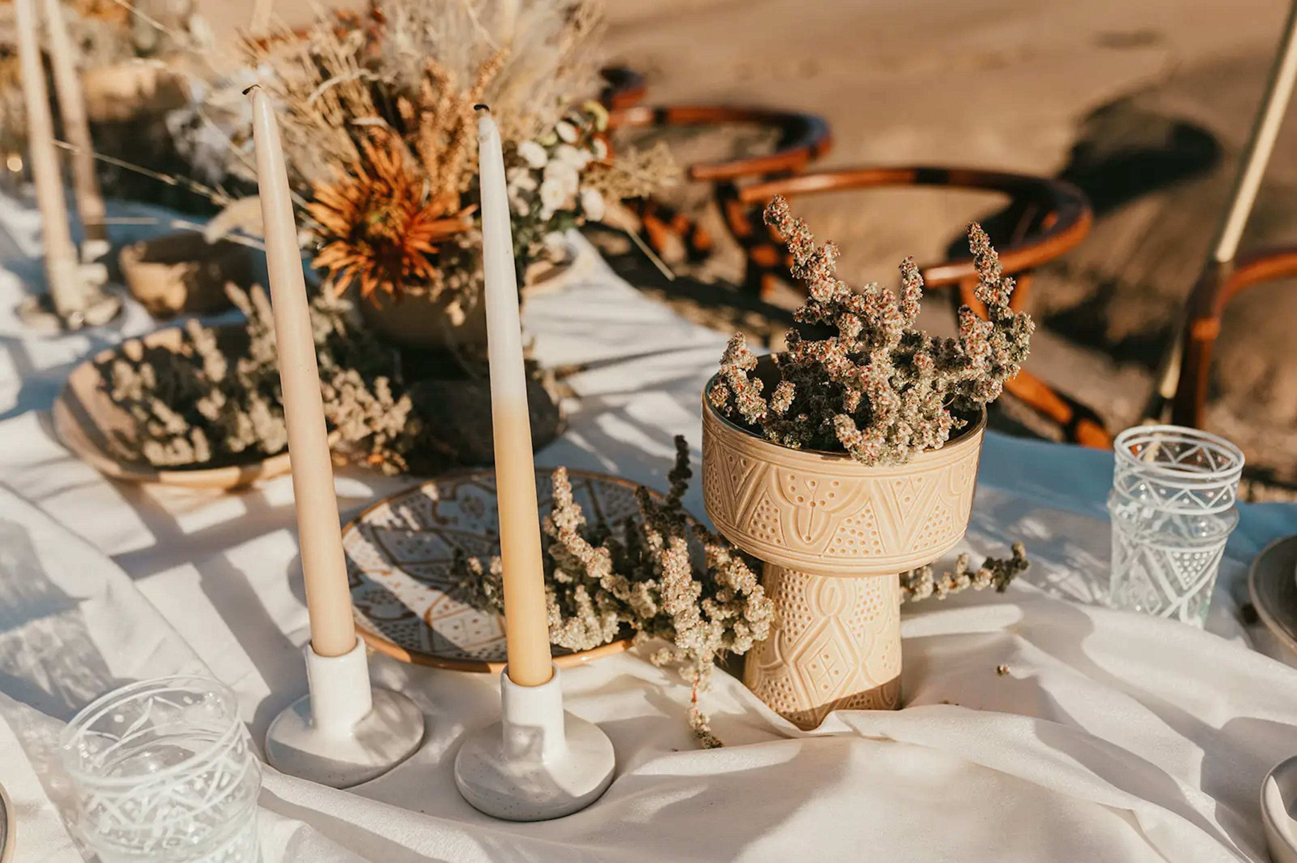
Prompt: Quick one: is the white ceramic candle holder near x=342, y=725 under 0.04 meters wide? True or false?
Response: false

Prompt: Tell me how wide the etched drinking glass near x=1170, y=519 is.
Response: 0.071 meters wide.

Prompt: Does the pedestal vase bowl measure wider than 0.3 meters across? True or false?
Response: false

Prompt: Judging true size rather than image size, which is larger, the etched drinking glass near x=1170, y=519 or the tall cream candle near x=512, y=428?
Response: Probably the tall cream candle.

